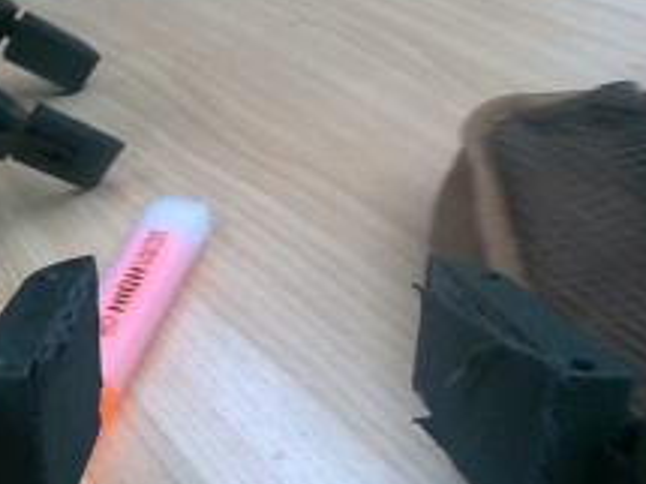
> Find a pen and give the pixel.
(148, 296)
> Tell me the distance between the camera and point (25, 347). Tell me briefly.
Point (25, 347) sits about 6.9 cm away.
